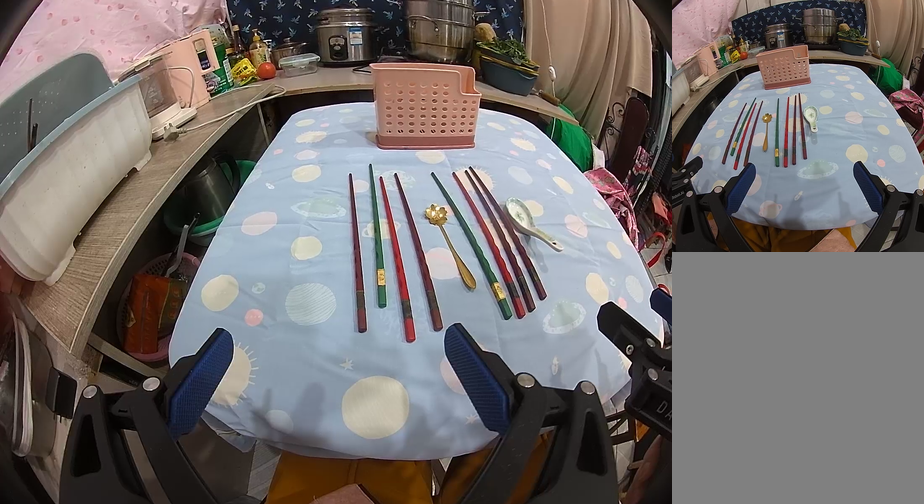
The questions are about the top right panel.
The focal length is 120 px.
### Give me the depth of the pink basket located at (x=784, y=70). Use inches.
15.8 inches

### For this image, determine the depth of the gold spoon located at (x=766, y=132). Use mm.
296 millimeters

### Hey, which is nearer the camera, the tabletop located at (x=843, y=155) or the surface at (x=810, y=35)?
the tabletop located at (x=843, y=155)

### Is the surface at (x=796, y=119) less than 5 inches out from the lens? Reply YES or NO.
NO

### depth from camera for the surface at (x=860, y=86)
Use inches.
16.0 inches

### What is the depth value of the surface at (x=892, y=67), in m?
0.721 meters

